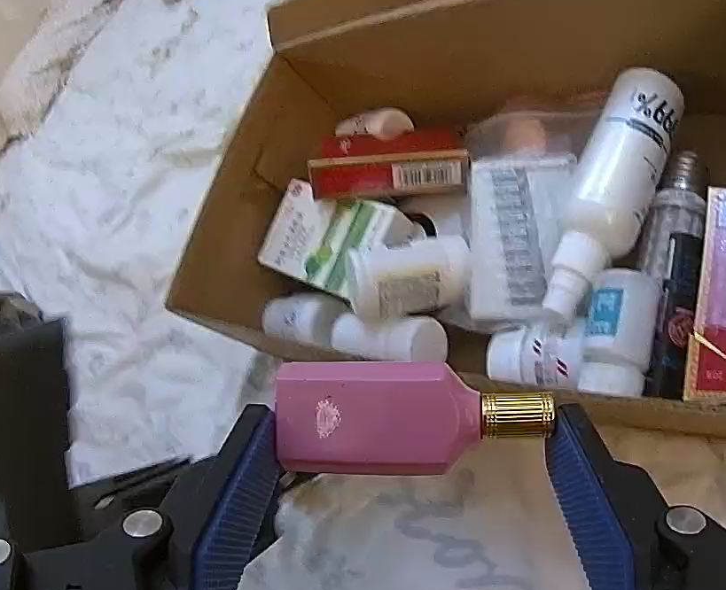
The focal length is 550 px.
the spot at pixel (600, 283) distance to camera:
20 cm
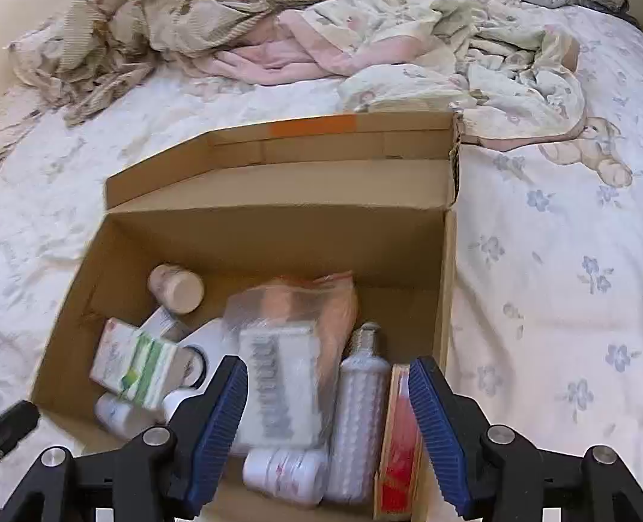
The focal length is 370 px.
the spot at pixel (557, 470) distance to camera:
6 cm
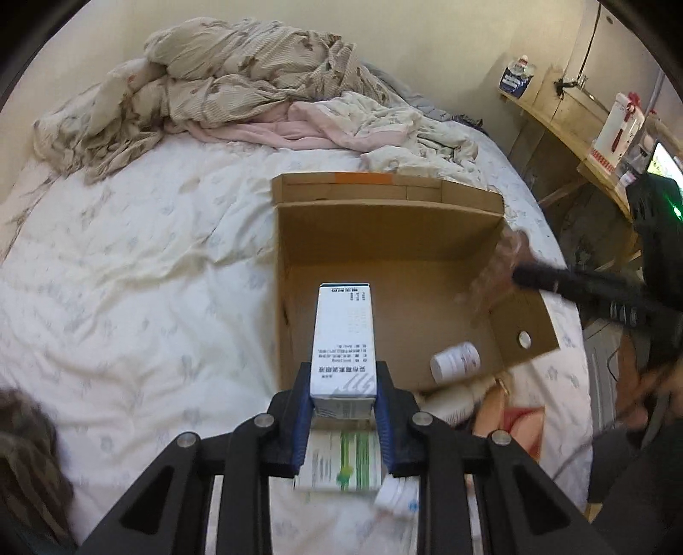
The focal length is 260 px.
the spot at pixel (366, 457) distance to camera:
21 cm
